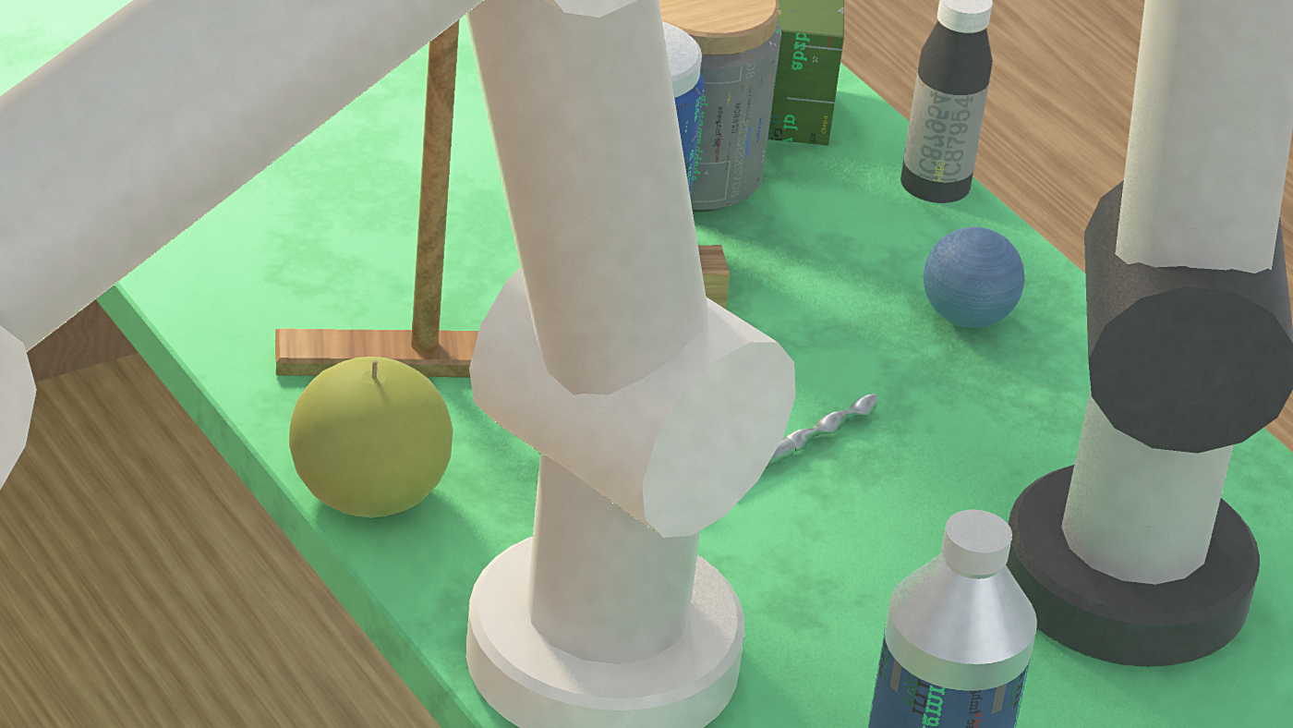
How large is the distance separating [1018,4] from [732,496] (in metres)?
2.122

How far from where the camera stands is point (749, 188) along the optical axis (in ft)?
6.645

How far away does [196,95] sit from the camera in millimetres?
1234

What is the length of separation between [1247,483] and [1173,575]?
0.147 meters

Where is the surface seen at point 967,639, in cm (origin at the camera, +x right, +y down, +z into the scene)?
(14.4, 12.4, 155.7)

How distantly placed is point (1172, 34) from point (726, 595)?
356 millimetres

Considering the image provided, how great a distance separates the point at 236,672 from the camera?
273.0 centimetres

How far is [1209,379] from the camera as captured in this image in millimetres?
1638

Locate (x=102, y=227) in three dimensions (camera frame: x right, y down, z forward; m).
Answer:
(-0.191, -0.048, 1.218)

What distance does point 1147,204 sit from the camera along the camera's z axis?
1.616m

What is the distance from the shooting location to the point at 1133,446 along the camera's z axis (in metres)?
1.690

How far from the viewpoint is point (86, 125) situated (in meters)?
1.218

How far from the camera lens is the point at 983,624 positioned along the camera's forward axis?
155.7cm

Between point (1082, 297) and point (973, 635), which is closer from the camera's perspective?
point (973, 635)

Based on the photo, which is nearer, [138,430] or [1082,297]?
[1082,297]

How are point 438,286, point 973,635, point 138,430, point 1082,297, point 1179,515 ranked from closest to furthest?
point 973,635, point 1179,515, point 438,286, point 1082,297, point 138,430

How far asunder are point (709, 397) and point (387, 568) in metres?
0.270
